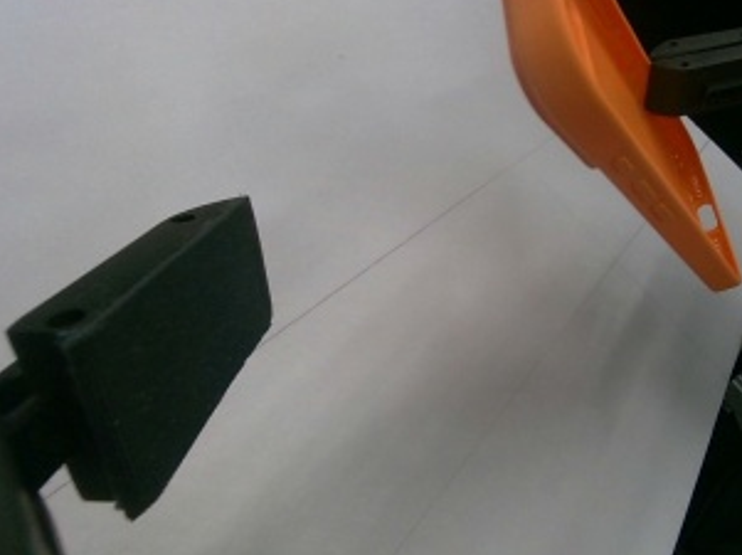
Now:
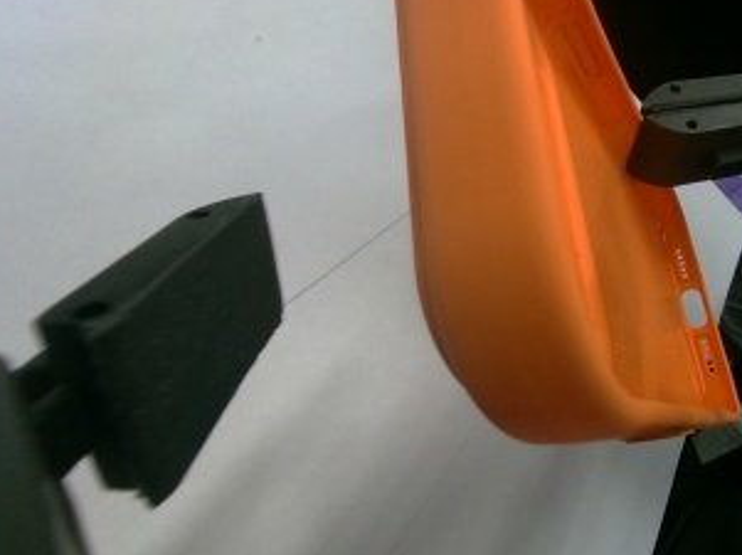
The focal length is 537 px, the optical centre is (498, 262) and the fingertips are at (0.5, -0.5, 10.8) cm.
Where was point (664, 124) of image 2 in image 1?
[665, 65]
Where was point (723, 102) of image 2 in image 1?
[709, 49]
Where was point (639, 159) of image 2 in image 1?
[652, 95]
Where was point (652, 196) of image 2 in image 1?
[666, 127]
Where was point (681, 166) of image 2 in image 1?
[682, 98]
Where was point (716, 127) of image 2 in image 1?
[702, 65]
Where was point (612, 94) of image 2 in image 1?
[627, 45]
